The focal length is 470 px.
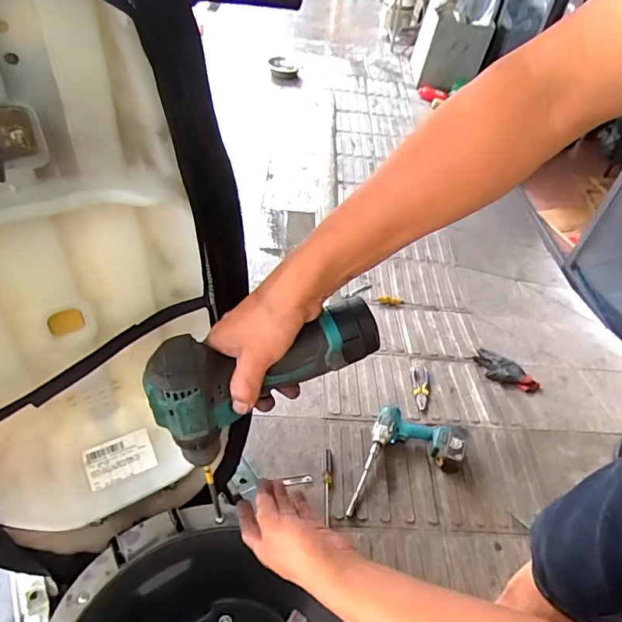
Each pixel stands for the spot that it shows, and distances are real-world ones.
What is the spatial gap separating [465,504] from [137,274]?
42.68 inches

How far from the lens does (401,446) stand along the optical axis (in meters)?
1.278

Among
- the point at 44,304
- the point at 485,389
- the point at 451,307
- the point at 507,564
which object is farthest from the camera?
the point at 451,307

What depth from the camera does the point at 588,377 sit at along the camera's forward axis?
1.593 m

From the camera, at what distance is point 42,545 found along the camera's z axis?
548 mm

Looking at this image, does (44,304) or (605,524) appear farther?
(605,524)

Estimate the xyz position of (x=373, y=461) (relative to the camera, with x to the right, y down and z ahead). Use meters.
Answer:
(0.164, 0.396, 1.239)

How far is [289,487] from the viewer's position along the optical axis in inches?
44.96

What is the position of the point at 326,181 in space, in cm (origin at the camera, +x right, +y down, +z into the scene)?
(7.6, -64.7, 235.1)

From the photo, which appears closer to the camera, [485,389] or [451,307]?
[485,389]

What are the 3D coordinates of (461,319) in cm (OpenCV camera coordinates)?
(58.6, 3.2, 183.3)

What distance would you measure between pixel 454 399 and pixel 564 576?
2.645 feet

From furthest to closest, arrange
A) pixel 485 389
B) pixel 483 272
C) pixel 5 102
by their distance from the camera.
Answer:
pixel 483 272, pixel 485 389, pixel 5 102

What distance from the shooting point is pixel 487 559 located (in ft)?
3.625

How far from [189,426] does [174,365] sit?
0.194 feet

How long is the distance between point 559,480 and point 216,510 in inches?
41.78

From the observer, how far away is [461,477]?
4.095 feet

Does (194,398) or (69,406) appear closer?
(194,398)

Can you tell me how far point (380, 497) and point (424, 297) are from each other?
89.5 cm

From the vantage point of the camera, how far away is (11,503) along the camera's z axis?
18.94 inches

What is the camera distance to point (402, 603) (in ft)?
1.194

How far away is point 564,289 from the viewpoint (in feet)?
6.920

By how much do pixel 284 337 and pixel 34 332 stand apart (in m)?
0.237
